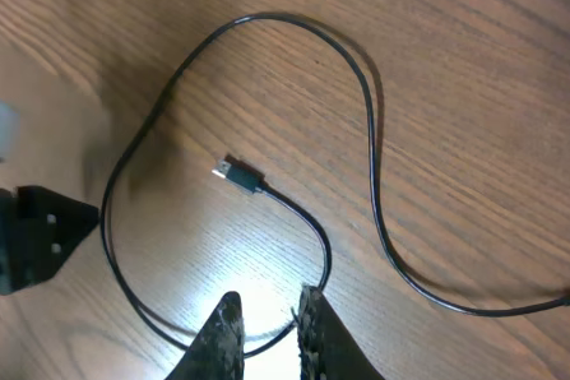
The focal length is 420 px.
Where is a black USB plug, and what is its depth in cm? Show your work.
Position in the image: (232, 170)
Edges: (218, 162), (260, 186)
Size in the image = sqrt((260 - 218)**2 + (186 - 162)**2) = 48 px
Actual size ~ 4.3 cm
Depth = focal length * actual size / size in the image = 420 * 4.3 / 48 = 37.6 cm
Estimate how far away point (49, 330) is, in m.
0.42
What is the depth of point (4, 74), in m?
0.44
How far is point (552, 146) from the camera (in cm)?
27.8
